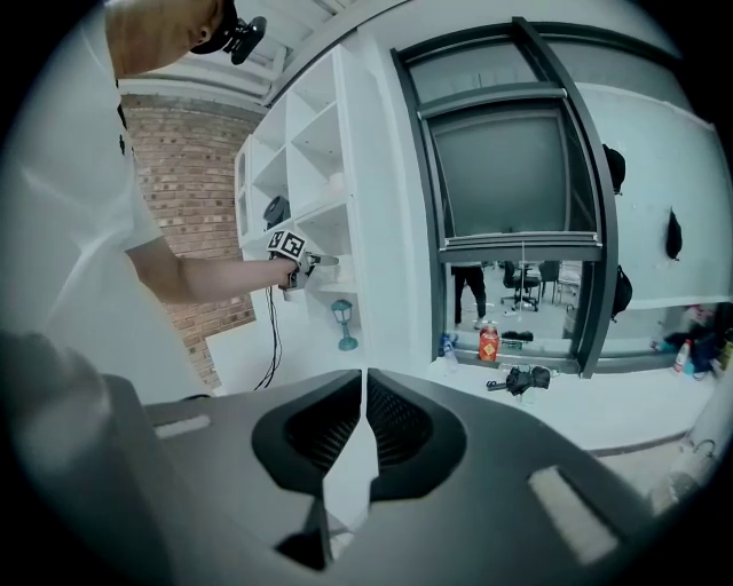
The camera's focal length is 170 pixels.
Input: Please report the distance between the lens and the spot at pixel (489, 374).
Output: 79.2 cm
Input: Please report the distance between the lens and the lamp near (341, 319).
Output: 60.0 cm
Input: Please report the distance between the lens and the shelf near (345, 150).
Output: 39.6 cm
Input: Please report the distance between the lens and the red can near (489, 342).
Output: 83.2 cm
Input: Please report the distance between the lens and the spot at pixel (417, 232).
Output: 74.9 cm
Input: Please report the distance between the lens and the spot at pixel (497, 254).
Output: 71.9 cm
